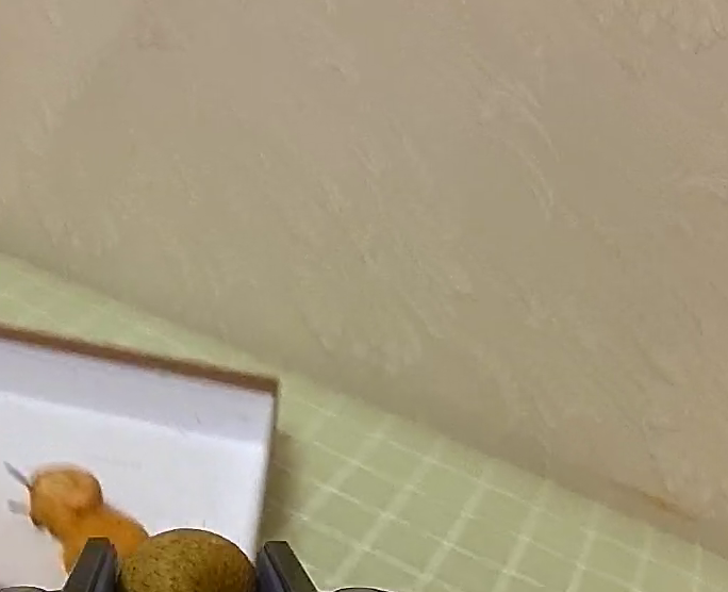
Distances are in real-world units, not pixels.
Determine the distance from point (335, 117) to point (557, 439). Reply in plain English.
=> Going straight from point (335, 117) to point (557, 439) covers 263 mm.
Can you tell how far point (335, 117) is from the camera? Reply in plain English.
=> Looking through the camera, point (335, 117) is about 538 mm away.
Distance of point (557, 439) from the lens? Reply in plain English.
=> The camera's distance to point (557, 439) comes out to 529 mm.
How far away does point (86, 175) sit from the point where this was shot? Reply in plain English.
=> From where the picture was taken, point (86, 175) is about 629 mm away.
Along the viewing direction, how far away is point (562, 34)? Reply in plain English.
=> From the viewpoint of this photo, point (562, 34) is 467 mm away.
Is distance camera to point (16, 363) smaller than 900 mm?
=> yes
